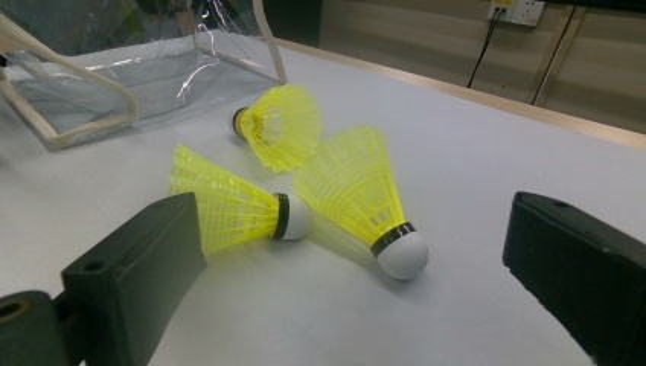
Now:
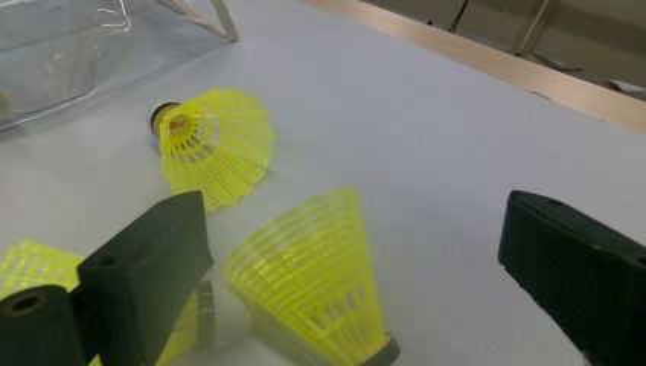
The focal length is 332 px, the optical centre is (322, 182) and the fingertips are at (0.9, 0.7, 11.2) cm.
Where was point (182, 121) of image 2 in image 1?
[253, 121]
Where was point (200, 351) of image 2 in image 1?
[276, 239]
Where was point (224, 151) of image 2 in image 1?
[283, 141]
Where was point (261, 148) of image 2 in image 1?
[311, 136]
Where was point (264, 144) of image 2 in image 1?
[313, 132]
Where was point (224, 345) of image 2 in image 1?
[292, 237]
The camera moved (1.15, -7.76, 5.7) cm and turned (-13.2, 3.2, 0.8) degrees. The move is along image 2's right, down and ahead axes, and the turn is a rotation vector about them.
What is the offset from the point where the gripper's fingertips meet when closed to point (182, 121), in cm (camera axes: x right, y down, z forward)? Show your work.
Same point in image 1: (253, 121)
Lens distortion: small
With the camera's turn undone = (253, 121) rotated by (13.2, -3.2, -0.8) degrees = (226, 37)
Shift in y = 37 - 121 = -84 px
Pixels from centre = 37 - 182 = -145 px
Depth = (focal length × move down - pixels from centre × move ahead) / shift = (332 × (-7.76) - (-145) × 5.7) / (-84) = (-2576.32 - (-826.5)) / (-84) = -1749.82 / (-84) = 20.8 cm
Right of the camera = (x - centre x) × depth / focal length = (182 - 322) × 20.8 / 332 = -8.8 cm
Down from the camera = (y - centre y) × depth / focal length = (121 - 182) × 20.8 / 332 = -3.8 cm
From the fingertips = (right, down, depth) - fingertips = (-8.8, -3.8, 20.8) - (0.9, 0.7, 11.2) = (-9.7, -4.5, 9.6) cm
Between the fingers? no
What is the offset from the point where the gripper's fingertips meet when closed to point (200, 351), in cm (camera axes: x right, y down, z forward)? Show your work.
Same point in image 1: (276, 239)
Lens distortion: small
With the camera's turn undone = (276, 239) rotated by (13.2, -3.2, -0.8) degrees = (258, 163)
Shift in y = 163 - 351 = -188 px
Pixels from centre = 163 - 182 = -19 px
Depth = (focal length × move down - pixels from centre × move ahead) / shift = (332 × (-7.76) - (-19) × 5.7) / (-188) = (-2576.32 - (-108.3)) / (-188) = -2468.02 / (-188) = 13.1 cm
Right of the camera = (x - centre x) × depth / focal length = (200 - 322) × 13.1 / 332 = -4.8 cm
Down from the camera = (y - centre y) × depth / focal length = (351 - 182) × 13.1 / 332 = 6.7 cm
From the fingertips = (right, down, depth) - fingertips = (-4.8, 6.7, 13.1) - (0.9, 0.7, 11.2) = (-5.7, 6.0, 1.9) cm
Between the fingers? no
